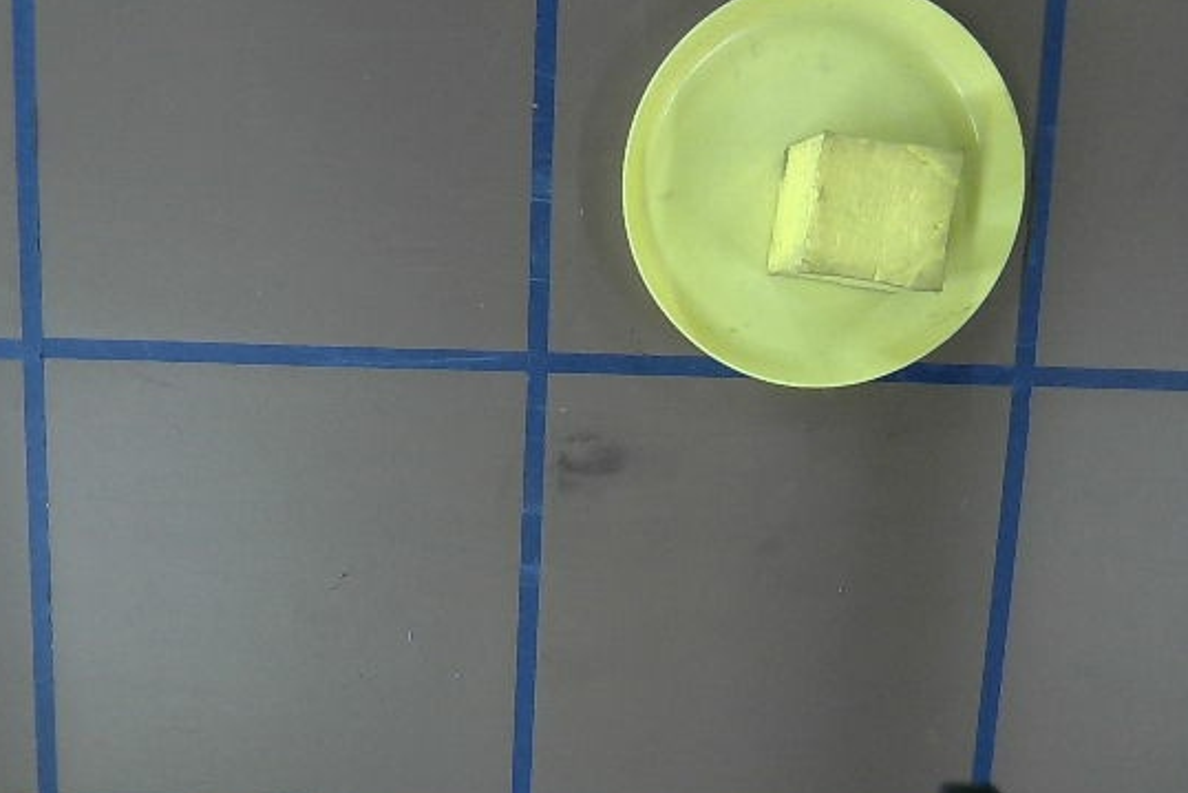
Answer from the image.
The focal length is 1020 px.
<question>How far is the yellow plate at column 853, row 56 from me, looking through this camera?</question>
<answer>47.4 cm.</answer>
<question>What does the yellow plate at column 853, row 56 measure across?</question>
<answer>18.4 cm.</answer>
